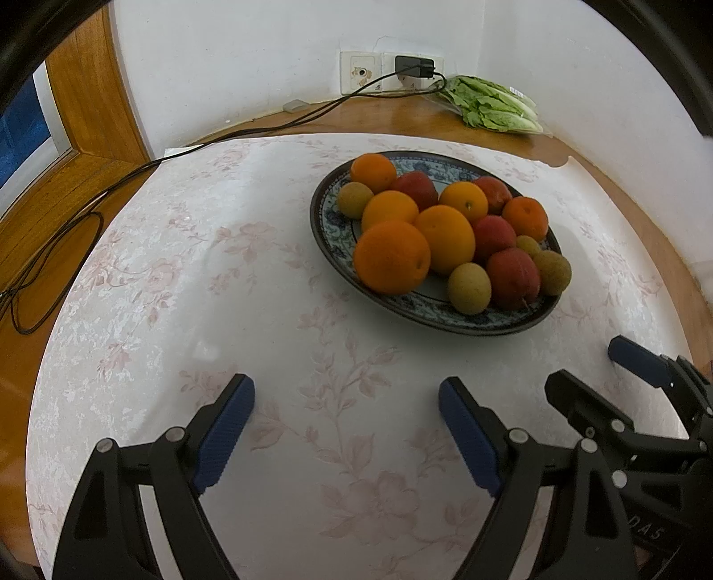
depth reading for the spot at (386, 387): 120 millimeters
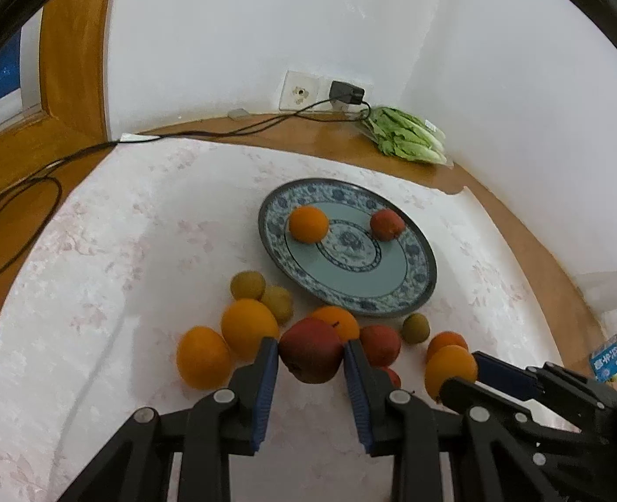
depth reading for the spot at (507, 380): 120 millimeters
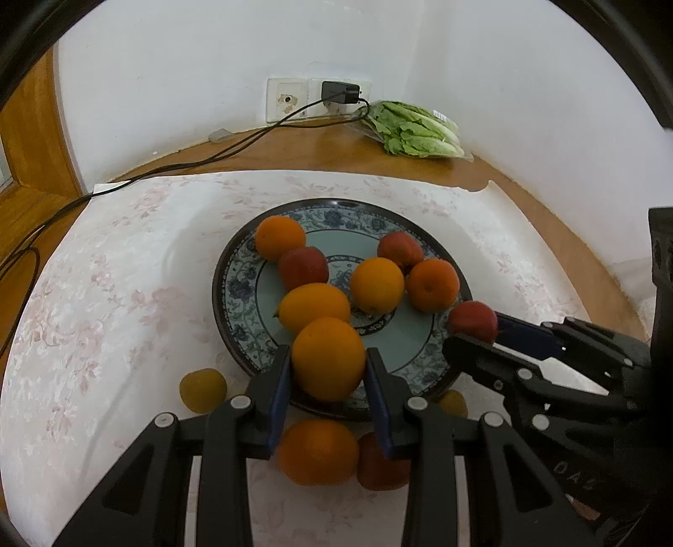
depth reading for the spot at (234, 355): 119 millimeters
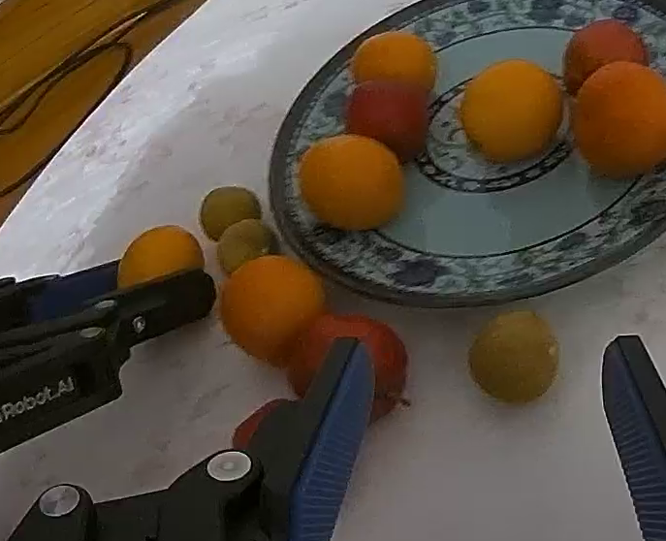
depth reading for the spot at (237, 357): 211 millimeters
